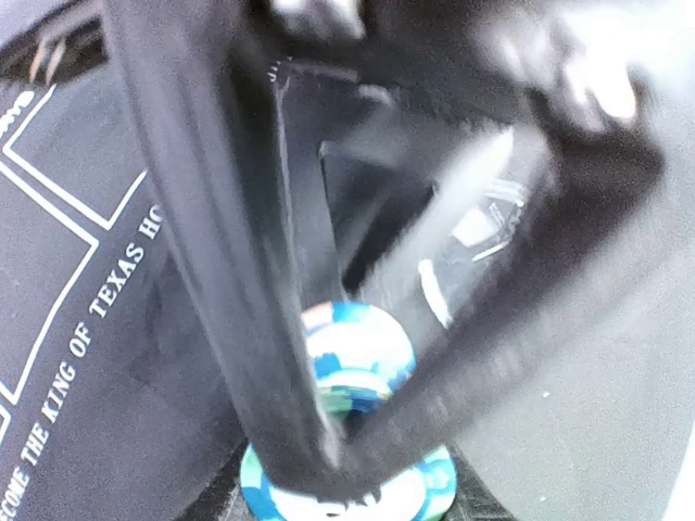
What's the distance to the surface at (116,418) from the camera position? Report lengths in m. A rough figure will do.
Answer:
About 0.09m from the camera.
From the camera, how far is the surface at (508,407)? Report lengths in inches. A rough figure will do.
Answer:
About 4in.
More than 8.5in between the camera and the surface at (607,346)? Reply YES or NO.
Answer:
NO
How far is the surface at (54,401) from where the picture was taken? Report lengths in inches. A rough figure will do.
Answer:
Estimated at 4in.
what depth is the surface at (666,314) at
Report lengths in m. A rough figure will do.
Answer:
About 0.12m.
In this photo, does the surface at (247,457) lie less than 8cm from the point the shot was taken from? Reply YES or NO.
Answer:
YES
